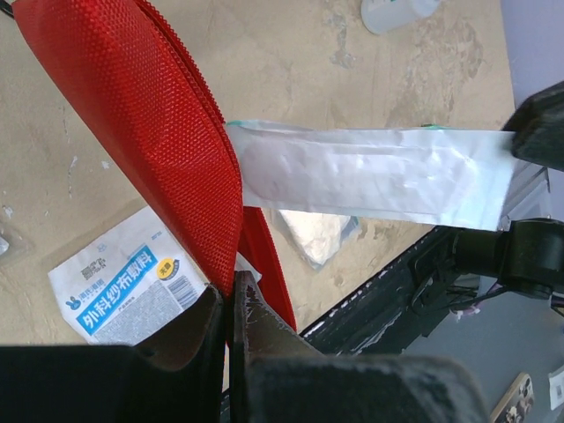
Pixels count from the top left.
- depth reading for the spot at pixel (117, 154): 3.8 in.
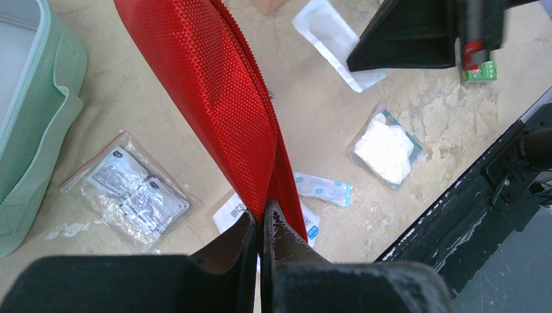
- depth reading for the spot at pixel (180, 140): 13.1 in.
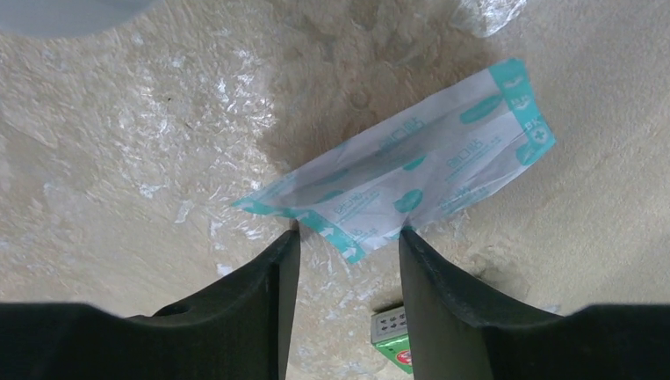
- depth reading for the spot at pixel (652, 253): 5.9 in.
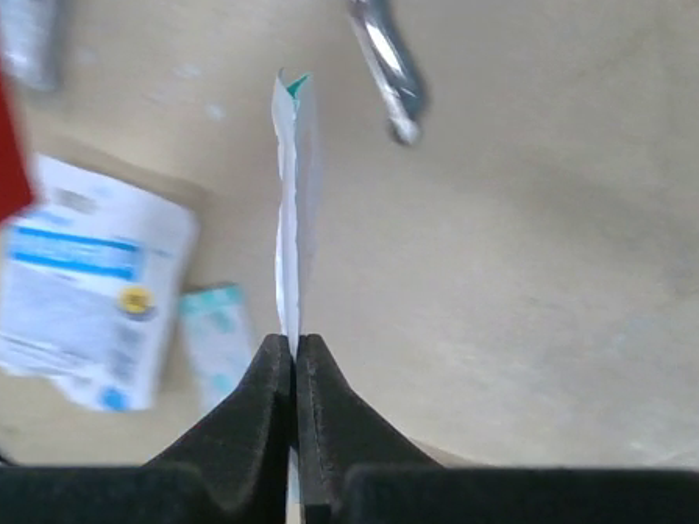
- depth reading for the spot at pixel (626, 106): 9.7 in.
